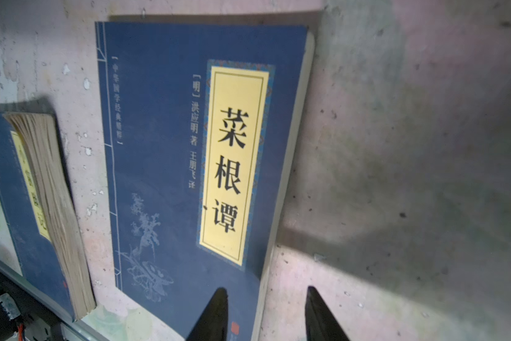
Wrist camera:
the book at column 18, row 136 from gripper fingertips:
8 in
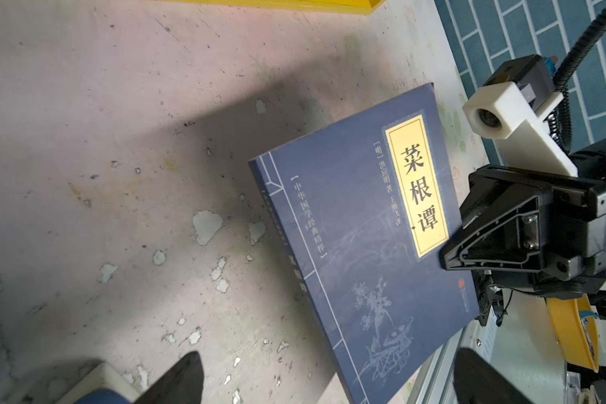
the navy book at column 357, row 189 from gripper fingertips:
4 in
